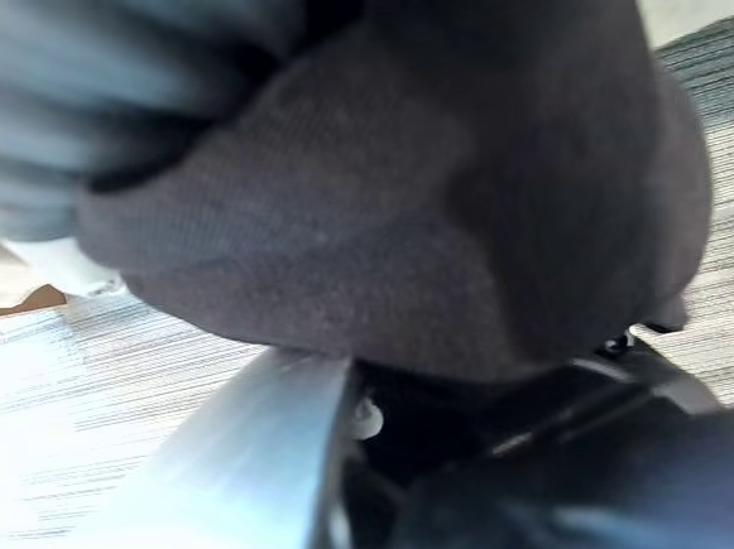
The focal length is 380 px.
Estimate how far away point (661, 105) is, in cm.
6.2
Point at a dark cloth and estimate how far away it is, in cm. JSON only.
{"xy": [464, 192], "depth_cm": 5.8}
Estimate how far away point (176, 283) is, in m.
0.075
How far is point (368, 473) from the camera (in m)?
0.073
